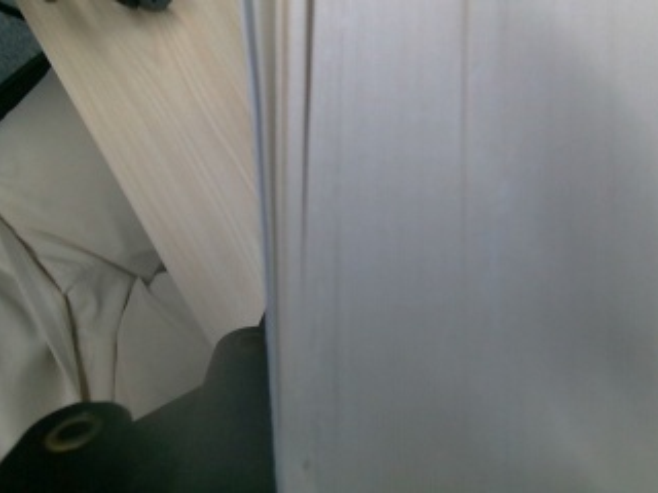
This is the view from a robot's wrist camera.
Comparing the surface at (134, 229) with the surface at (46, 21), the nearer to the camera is the surface at (46, 21).
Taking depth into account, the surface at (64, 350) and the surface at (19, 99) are 295 mm apart.
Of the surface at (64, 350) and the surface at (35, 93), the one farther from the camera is the surface at (35, 93).
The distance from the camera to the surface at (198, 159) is 322 mm.
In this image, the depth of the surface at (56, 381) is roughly 385 mm.
